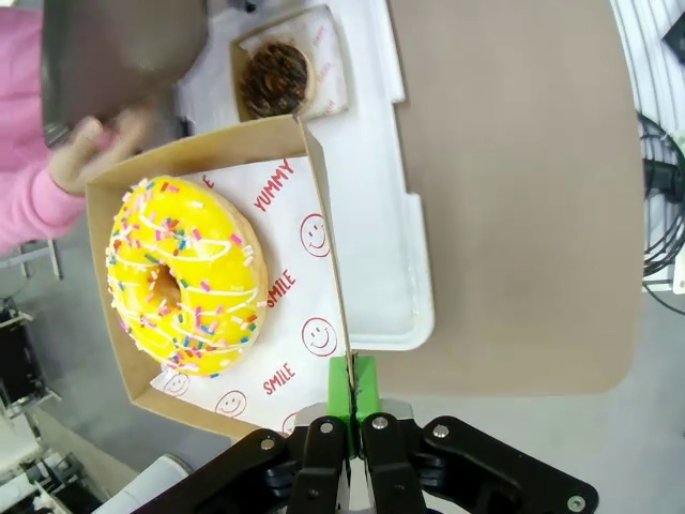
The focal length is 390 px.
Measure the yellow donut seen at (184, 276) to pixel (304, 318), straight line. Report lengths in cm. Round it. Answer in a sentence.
In the real scene, the yellow donut seen at (184, 276) and pixel (304, 318) are separated by 6 cm, point to point.
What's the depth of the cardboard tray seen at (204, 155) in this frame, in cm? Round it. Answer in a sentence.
The camera is separated from the cardboard tray seen at (204, 155) by 17 cm.
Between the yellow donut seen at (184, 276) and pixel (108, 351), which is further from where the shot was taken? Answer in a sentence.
Looking at pixel (108, 351) and the yellow donut seen at (184, 276), the one further back is pixel (108, 351).
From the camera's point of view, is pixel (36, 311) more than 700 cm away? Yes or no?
No
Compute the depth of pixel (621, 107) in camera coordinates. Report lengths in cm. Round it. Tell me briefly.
Pixel (621, 107) appears at a camera distance of 30 cm.
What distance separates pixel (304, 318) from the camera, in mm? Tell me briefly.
Pixel (304, 318) sits 177 mm from the camera.
